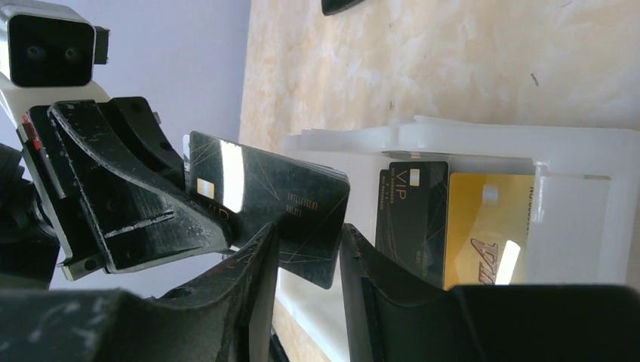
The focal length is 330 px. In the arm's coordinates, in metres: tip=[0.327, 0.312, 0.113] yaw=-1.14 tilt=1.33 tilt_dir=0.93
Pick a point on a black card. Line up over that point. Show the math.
Black card: at (272, 188)
Spot straight below the gripper: (311, 228)
Error right in the image ≈ -0.002 m
Error up in the image ≈ 0.017 m
Image right, in the arm's axes = (cos(yaw), sin(yaw)) = (cos(-1.14), sin(-1.14)) = (0.418, -0.909)
Image up, in the arm's axes = (-sin(yaw), cos(yaw)) = (0.909, 0.418)
Move = error right * image right + error up * image up = -0.002 * (0.418, -0.909) + 0.017 * (0.909, 0.418) = (0.015, 0.009) m
Goal = tip + move = (0.327, 0.312) + (0.015, 0.009) = (0.342, 0.321) m
Length of the move = sqrt(0.015^2 + 0.009^2) = 0.017 m
Lined up already (within 0.02 m)? 0.017 < 0.02, so yes
